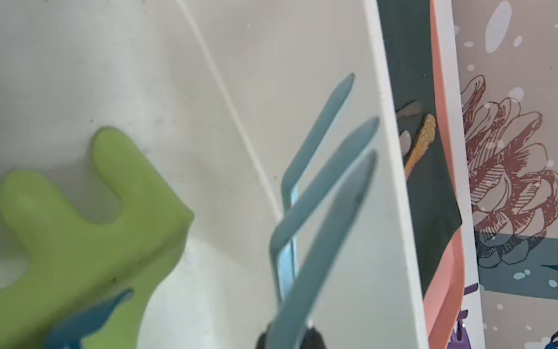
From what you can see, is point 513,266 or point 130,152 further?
point 513,266

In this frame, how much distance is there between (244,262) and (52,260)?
0.236 ft

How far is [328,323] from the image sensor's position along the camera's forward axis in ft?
0.527

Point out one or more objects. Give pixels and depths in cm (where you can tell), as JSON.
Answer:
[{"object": "lime-green rake", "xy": [31, 281], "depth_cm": 10.4}, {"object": "light-blue rake", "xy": [337, 211]}]

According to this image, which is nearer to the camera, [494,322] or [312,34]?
[312,34]

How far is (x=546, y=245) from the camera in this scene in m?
0.609

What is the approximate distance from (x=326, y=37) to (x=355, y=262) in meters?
0.070

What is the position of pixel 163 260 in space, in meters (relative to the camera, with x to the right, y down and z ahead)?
(-0.034, 0.022, 0.131)

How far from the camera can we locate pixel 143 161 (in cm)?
14.4

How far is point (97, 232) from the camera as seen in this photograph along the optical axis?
12.1 centimetres

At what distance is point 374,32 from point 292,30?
0.083ft

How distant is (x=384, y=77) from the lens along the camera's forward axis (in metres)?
0.126

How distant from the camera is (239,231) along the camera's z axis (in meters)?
0.164

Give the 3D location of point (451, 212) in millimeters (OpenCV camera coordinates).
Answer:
(167, 32, 420)

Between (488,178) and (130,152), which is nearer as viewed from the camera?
(130,152)

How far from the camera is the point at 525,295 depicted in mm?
646

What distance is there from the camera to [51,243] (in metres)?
0.113

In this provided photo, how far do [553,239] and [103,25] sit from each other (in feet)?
2.135
